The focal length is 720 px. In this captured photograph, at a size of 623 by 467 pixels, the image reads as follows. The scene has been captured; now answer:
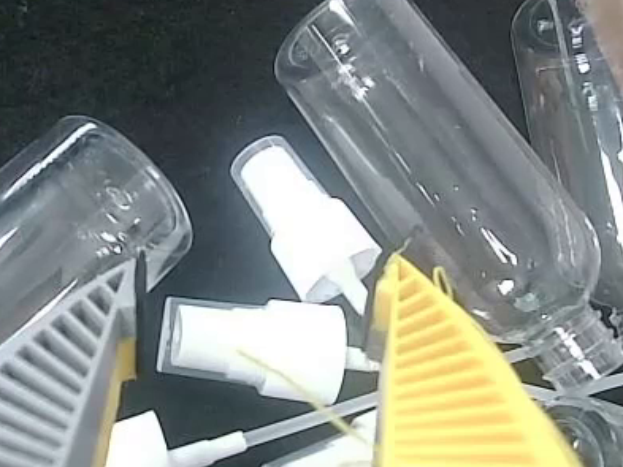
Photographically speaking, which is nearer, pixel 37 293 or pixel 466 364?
pixel 466 364

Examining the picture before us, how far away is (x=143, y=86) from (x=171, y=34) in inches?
0.90

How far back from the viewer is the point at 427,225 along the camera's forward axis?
18.1 centimetres

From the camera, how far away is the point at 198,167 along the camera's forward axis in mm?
203

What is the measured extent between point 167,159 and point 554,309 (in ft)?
0.350

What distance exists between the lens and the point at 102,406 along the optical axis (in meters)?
0.103

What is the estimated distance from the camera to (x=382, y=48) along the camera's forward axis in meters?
0.187

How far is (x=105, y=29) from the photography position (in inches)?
8.46

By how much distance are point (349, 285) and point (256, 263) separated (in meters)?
0.030

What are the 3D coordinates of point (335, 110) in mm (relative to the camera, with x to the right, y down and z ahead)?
(6, -33, 191)

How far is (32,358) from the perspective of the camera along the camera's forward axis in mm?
100

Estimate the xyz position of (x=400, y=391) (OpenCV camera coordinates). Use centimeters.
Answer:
(1.2, 2.2, 10.5)

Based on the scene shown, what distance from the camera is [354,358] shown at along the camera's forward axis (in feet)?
0.591

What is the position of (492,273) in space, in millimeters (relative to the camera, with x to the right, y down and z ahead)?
(42, 9, 177)

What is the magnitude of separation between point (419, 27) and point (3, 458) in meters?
0.148

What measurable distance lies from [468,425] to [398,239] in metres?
0.092

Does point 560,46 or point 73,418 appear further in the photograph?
point 560,46

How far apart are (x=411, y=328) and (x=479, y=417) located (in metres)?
0.023

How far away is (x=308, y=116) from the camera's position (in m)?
0.202

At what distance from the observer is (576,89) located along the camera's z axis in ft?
0.709

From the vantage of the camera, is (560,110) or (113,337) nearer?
(113,337)
